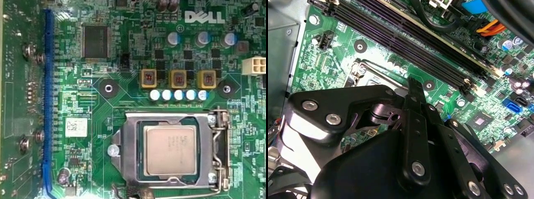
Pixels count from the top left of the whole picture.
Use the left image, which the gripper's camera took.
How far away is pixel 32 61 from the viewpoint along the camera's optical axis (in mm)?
130

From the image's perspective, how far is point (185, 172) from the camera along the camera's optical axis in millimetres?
170

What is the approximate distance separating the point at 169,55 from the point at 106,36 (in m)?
0.042

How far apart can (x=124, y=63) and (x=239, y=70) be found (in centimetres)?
7.6

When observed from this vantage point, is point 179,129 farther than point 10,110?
Yes

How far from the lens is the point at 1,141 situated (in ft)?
0.313

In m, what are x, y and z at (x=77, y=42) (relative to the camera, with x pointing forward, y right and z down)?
(0.168, -0.034, -0.036)

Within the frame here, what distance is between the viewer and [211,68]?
17.7 cm

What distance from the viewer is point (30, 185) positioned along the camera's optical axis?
5.21 inches

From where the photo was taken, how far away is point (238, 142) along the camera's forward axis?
0.179 metres

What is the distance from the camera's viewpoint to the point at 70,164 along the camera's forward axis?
168 millimetres

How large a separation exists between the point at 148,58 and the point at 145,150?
0.057 meters

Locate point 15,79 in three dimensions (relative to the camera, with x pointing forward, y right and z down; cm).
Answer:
(10.7, -4.7, -0.8)

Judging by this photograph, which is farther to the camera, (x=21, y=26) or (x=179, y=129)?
(x=179, y=129)

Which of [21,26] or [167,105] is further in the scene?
[167,105]

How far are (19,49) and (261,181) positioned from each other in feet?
0.538

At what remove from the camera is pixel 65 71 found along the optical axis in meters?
0.167

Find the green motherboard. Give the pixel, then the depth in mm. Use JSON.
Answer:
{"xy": [107, 102], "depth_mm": 170}

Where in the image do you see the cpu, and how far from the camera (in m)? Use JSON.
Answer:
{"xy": [170, 149], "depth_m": 0.169}
